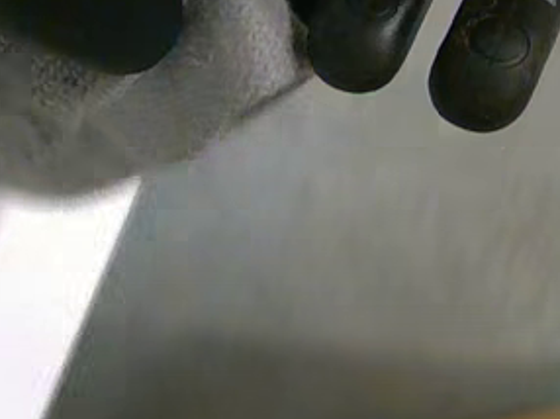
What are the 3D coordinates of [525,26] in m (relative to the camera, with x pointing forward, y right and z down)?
(0.113, 0.036, -0.027)

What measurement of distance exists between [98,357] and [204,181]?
26.8 centimetres

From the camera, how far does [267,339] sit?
823mm

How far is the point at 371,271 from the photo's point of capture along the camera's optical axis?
0.77m

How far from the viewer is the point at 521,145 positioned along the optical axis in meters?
0.66

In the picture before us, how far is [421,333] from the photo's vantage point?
31.00 inches

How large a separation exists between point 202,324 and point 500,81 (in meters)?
0.73

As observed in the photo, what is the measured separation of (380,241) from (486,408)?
21.8 cm

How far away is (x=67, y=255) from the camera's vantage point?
1.144 ft

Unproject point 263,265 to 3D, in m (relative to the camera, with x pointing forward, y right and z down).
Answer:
(0.784, -0.017, 0.054)

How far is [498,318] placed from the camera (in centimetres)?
76.1

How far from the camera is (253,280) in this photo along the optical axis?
0.80m

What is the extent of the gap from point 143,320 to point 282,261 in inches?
6.50

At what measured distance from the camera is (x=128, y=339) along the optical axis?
33.30 inches

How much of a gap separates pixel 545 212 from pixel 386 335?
205 millimetres

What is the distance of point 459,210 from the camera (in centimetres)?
71.2

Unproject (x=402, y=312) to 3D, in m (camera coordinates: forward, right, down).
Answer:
(0.780, 0.119, 0.098)

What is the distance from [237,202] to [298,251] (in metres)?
0.08
